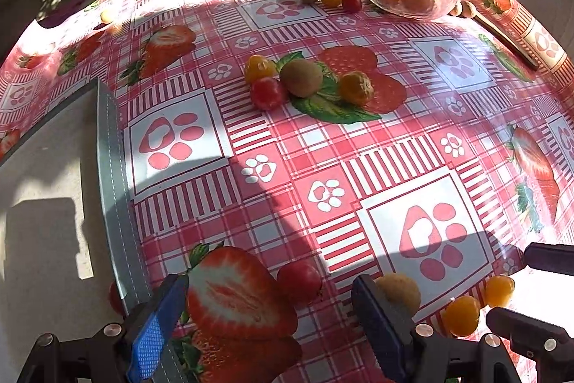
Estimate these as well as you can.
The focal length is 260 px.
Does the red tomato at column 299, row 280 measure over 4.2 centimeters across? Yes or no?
No
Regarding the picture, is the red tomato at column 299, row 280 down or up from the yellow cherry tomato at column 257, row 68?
down
